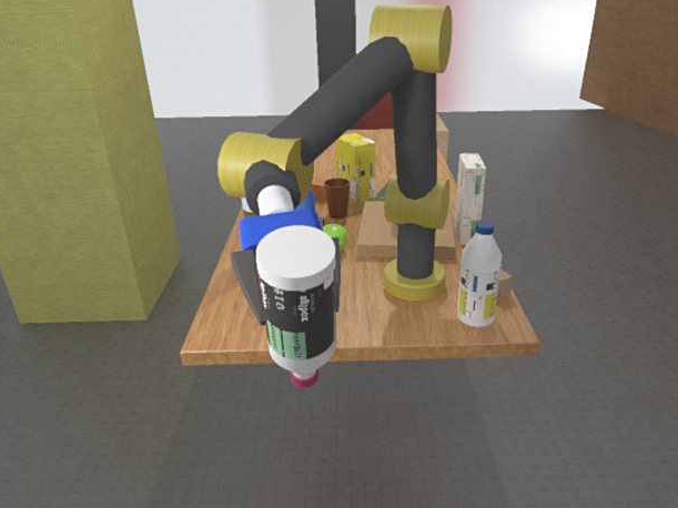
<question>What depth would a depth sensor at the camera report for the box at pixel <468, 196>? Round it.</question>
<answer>Depth: 111 centimeters.</answer>
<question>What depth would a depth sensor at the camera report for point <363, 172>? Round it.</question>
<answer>Depth: 134 centimeters.</answer>
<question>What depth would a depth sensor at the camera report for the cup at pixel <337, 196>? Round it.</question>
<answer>Depth: 127 centimeters.</answer>
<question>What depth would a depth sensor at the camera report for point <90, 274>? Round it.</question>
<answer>Depth: 224 centimeters.</answer>
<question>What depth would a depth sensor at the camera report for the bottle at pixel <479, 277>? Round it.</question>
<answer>Depth: 86 centimeters.</answer>
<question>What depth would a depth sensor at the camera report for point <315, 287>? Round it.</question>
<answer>Depth: 45 centimeters.</answer>
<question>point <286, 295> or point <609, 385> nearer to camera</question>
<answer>point <286, 295></answer>
